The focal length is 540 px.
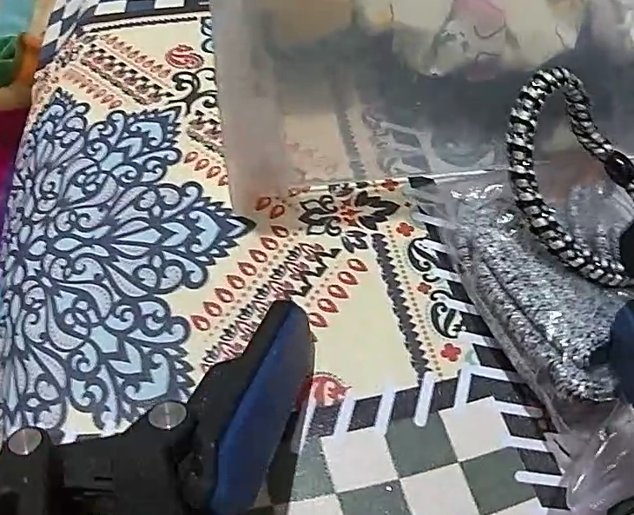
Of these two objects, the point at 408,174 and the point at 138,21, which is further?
the point at 138,21

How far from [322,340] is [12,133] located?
341 millimetres

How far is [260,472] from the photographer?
9.2 centimetres

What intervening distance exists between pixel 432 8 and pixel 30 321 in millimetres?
134

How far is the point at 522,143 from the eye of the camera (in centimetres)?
12.6

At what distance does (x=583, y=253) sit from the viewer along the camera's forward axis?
0.399ft

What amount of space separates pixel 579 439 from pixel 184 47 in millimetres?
197

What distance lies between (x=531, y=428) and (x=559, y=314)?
0.031m

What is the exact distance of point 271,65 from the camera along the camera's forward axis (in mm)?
116

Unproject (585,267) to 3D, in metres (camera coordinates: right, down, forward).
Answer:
(0.066, 0.004, 0.121)

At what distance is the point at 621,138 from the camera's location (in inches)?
6.45

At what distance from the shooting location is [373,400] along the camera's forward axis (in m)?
0.129

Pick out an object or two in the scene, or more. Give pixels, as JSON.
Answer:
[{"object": "clear plastic bin", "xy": [254, 45]}, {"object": "black-and-white braided hair tie", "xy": [539, 167]}]

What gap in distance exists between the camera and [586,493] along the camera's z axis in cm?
11.1

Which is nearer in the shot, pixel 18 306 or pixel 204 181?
pixel 18 306

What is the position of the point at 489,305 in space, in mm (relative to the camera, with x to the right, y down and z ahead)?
(44, 13, 134)

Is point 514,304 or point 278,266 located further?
point 278,266

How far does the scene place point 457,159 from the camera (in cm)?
16.2
